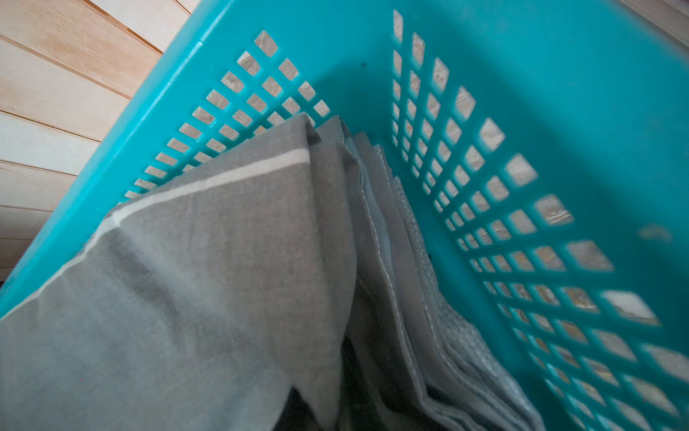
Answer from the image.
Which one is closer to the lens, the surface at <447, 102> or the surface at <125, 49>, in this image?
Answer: surface at <447, 102>
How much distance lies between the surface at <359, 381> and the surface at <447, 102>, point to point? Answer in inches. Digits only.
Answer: 3.3
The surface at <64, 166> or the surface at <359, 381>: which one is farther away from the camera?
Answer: surface at <64, 166>
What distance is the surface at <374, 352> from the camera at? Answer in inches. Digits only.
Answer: 3.4
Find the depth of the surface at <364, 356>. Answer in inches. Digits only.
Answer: 3.3
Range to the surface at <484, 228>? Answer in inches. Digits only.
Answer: 3.6
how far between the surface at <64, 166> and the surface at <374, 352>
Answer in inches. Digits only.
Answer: 16.5
